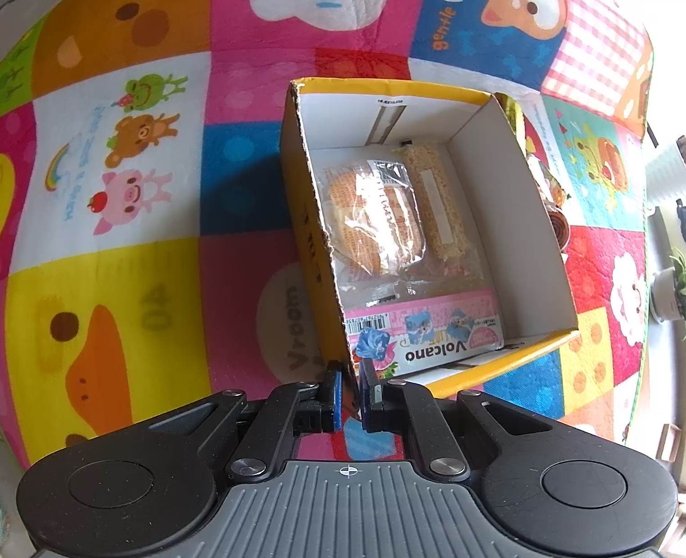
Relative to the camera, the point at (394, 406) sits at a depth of 10 centimetres.
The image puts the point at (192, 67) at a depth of 24 centimetres.
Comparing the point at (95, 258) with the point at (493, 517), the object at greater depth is the point at (95, 258).
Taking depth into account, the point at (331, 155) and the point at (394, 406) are 20 centimetres apart.
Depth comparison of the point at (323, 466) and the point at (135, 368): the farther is the point at (135, 368).
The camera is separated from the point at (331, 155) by 24 centimetres.
